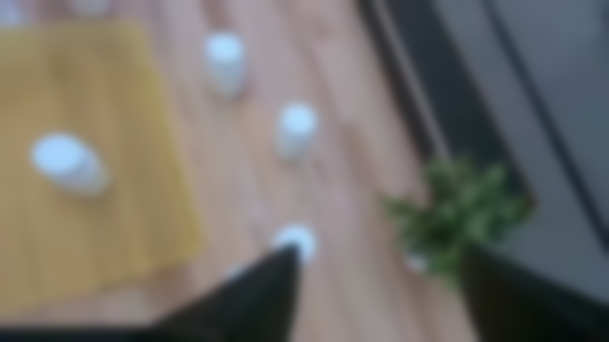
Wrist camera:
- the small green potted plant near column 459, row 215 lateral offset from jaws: 9 centimetres right.
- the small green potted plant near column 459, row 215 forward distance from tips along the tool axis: 20 centimetres.
